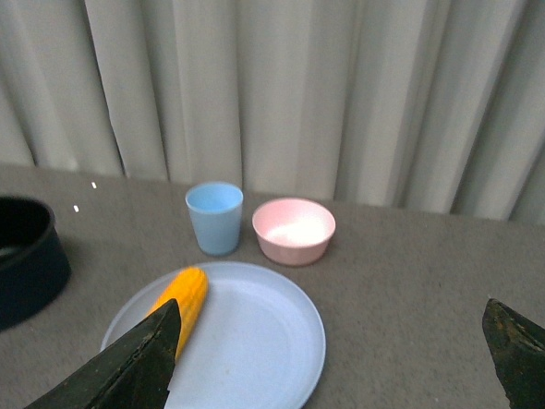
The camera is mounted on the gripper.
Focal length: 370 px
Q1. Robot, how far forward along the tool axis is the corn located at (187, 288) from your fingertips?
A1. 24.5 cm

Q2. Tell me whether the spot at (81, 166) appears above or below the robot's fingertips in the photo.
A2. Above

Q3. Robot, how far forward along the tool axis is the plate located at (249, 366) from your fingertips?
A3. 18.0 cm

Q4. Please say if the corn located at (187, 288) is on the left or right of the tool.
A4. Left

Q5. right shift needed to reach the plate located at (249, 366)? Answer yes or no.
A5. No

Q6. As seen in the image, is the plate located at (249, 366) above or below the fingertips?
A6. Below

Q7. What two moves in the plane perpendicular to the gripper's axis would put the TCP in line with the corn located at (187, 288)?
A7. Left 12.8 cm; down 19.7 cm

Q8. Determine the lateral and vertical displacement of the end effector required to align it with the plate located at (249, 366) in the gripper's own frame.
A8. Left 5.4 cm; down 24.7 cm

